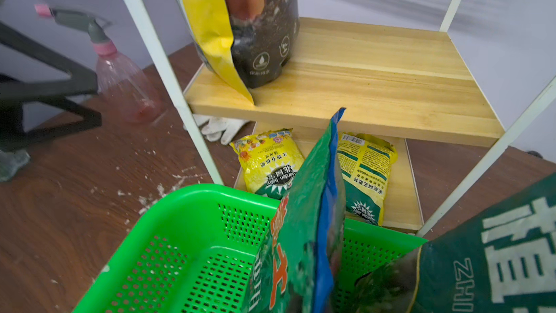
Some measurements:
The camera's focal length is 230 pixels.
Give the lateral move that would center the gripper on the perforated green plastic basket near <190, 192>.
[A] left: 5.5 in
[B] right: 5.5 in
A
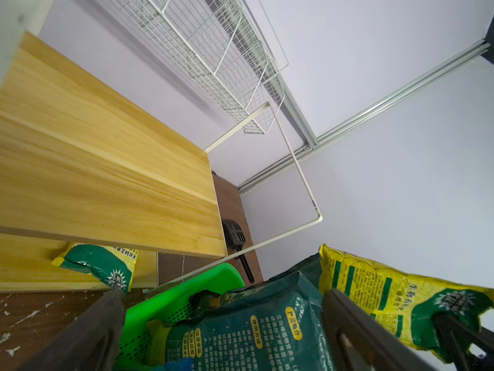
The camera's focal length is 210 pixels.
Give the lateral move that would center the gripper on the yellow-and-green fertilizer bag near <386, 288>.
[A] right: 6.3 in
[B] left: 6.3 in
A
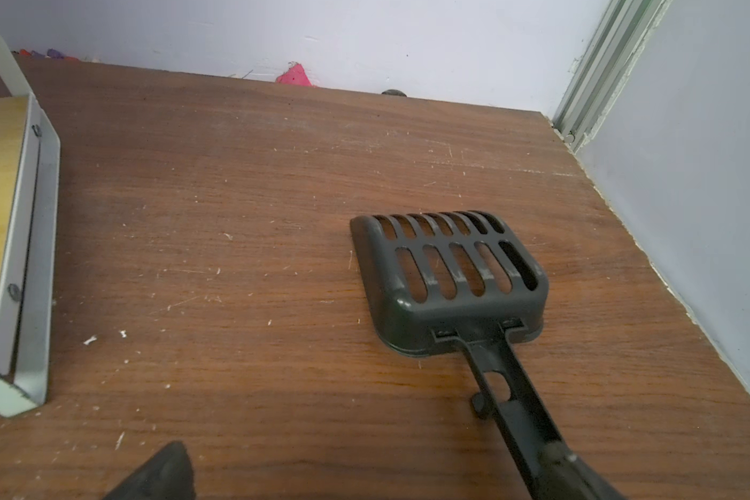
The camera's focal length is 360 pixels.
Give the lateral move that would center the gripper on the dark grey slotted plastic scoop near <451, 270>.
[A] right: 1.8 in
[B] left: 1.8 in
A
